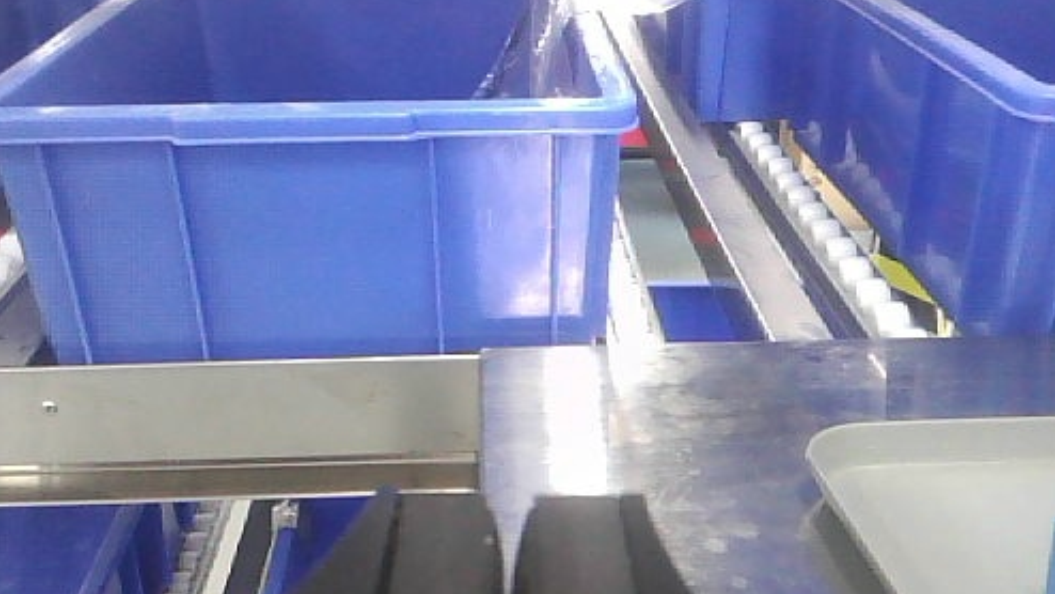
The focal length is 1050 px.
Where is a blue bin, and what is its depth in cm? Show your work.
Pixel: (259, 161)
Endpoints: (0, 162), (616, 145)
Size in the image = √((616 - 0)² + (162 - 145)²) = 616 px
Physical size ≈ 31.9 cm
Distance = focal length × physical size / size in the image = 1050 × 31.9 / 616 = 54.4 cm
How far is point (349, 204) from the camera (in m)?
0.56
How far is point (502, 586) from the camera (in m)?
0.10
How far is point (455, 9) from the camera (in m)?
0.95
